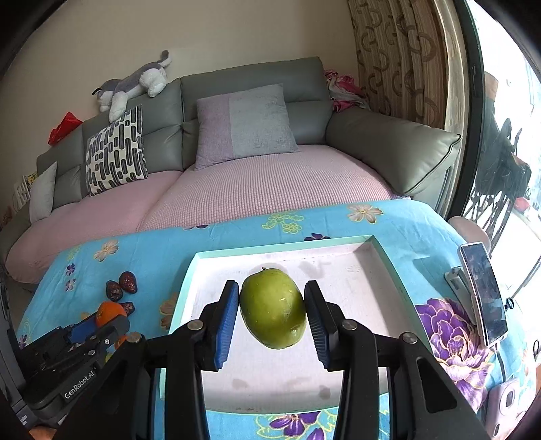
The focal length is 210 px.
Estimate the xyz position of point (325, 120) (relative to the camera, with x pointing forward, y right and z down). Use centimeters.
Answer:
(86.8, 27.1, -54.0)

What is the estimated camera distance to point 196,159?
0.745m

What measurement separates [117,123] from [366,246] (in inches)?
44.99

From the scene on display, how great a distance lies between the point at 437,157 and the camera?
40.5 centimetres

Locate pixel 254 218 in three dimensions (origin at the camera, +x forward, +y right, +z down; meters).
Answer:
(0.431, -0.032, -0.031)

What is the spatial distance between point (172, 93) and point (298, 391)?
1.257 metres

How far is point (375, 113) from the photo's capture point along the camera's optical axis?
0.698 metres

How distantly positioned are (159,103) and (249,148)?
2.099 ft

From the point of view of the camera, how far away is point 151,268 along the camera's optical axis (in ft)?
1.117

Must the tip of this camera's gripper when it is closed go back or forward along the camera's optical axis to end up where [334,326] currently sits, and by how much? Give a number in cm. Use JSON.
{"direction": "back", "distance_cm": 5.5}

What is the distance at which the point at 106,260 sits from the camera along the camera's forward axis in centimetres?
36.7

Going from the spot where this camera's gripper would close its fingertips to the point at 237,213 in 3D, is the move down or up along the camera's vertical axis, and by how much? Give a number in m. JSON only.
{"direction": "up", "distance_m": 0.082}

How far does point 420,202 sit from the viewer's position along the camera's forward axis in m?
0.421

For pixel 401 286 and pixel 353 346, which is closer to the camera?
pixel 353 346

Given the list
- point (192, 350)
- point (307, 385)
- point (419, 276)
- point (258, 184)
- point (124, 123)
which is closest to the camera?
point (192, 350)

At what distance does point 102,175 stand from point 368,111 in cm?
126.2

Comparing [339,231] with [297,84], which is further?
[297,84]

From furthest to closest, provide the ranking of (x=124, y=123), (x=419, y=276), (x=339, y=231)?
(x=124, y=123) > (x=339, y=231) > (x=419, y=276)

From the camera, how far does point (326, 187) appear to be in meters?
0.505

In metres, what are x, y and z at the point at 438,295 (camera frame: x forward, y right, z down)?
(0.216, 0.245, 0.091)

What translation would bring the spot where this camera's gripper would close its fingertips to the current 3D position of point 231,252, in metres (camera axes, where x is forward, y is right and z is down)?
(0.187, -0.060, -0.006)

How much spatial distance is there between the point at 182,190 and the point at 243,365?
1.807ft

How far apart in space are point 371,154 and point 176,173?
84.4cm

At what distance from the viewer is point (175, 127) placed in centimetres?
88.6

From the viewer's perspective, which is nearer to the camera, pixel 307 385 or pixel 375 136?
pixel 307 385

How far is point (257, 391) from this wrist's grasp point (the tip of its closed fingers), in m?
0.139

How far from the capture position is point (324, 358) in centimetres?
7.0
